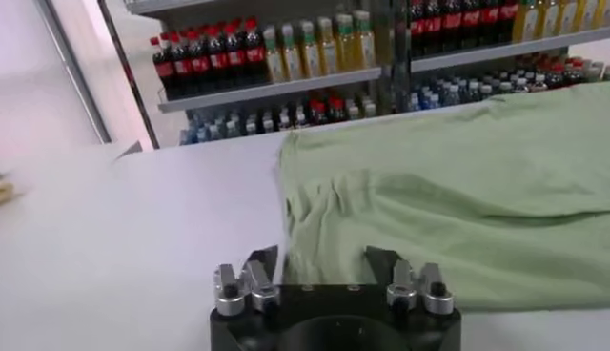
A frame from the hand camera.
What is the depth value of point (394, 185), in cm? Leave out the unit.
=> 31.6
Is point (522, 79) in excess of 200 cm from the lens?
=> no
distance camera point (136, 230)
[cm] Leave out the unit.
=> 32.2
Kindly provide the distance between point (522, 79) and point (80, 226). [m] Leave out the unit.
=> 1.576
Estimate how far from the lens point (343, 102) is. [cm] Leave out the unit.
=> 143.3
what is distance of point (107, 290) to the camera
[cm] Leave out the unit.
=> 25.2
